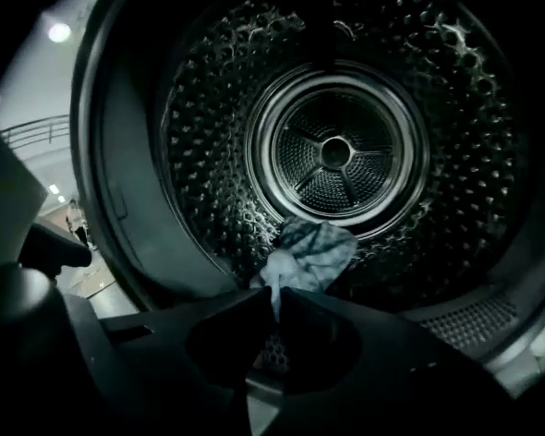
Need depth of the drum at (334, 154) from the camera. Approx. 39.4 centimetres
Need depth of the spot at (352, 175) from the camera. Approx. 39.4 centimetres
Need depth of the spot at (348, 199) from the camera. Approx. 42.3 centimetres
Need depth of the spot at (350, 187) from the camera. Approx. 40.8 centimetres
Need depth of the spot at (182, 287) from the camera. Approx. 11.4 centimetres
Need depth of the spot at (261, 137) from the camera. Approx. 44.0 centimetres
